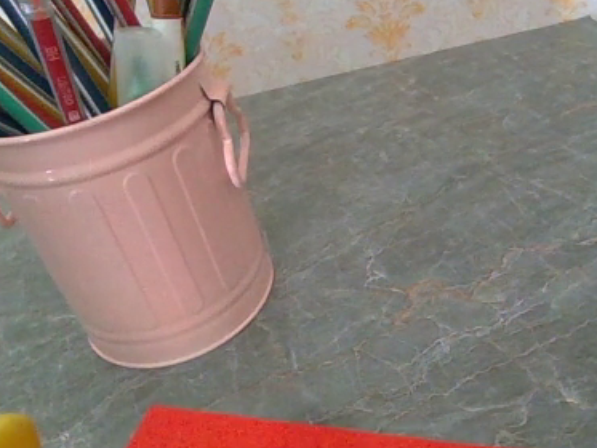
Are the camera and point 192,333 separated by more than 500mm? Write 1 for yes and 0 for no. 0
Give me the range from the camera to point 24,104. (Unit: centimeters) 22.3cm
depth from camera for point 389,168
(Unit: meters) 0.362m
